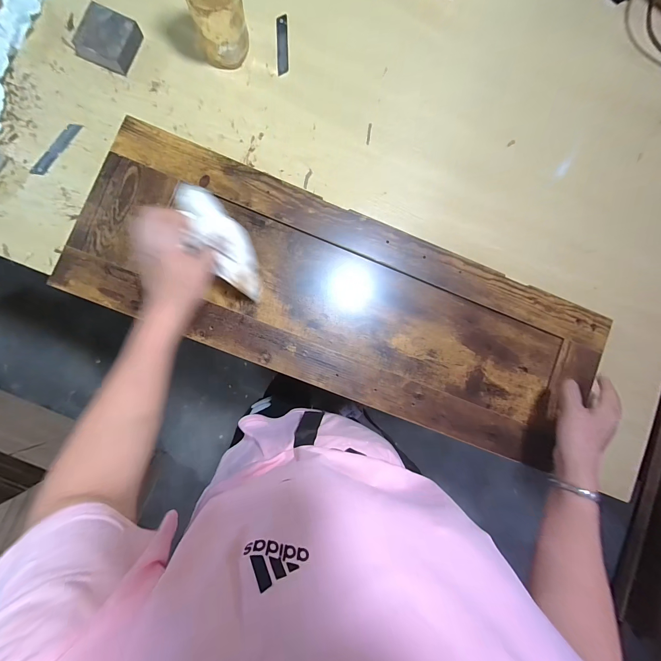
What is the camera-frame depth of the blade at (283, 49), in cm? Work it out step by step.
Edges: (281, 15), (283, 75)
Actual span across the view ≈ 9.8 cm
Apparent span = √((283 - 281)² + (75 - 15)²) = 60 px
Focal length ≈ 310 px
Distance = focal length × actual span / apparent span = 310 × 9.8 / 60 = 50.6 cm
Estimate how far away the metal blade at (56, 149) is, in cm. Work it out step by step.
Edges: (77, 124), (35, 174)
Actual span across the view ≈ 9.9 cm
Apparent span = √((77 - 35)² + (174 - 124)²) = 65 px
Distance = focal length × actual span / apparent span = 310 × 9.9 / 65 = 47.2 cm
